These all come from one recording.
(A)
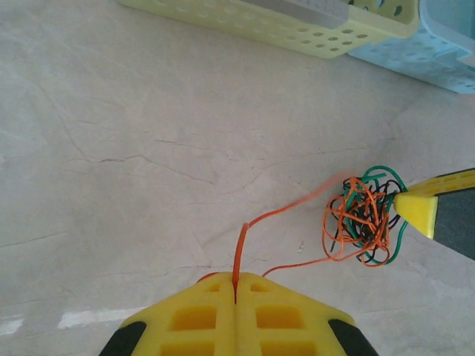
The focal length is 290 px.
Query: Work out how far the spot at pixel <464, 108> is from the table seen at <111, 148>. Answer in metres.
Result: 0.410 meters
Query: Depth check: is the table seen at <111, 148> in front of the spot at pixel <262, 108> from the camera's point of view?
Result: yes
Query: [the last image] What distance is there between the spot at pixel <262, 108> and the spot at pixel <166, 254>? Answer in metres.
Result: 0.144 meters
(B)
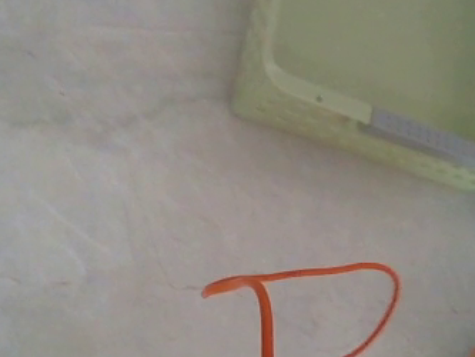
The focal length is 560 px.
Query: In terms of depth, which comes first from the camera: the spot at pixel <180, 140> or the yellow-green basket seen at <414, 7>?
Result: the spot at pixel <180, 140>
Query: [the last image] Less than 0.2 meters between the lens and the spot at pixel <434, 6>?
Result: no
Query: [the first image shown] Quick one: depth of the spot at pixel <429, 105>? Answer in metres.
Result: 0.333 meters
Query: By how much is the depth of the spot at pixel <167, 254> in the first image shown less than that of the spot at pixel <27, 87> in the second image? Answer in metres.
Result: 0.097 meters
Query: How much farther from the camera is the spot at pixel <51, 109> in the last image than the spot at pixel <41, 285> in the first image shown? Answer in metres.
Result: 0.131 meters
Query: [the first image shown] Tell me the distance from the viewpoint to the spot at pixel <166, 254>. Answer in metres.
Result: 0.221 meters
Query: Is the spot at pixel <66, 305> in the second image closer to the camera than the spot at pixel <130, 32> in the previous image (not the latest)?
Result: no
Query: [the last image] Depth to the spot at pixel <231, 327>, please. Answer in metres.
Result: 0.327 meters
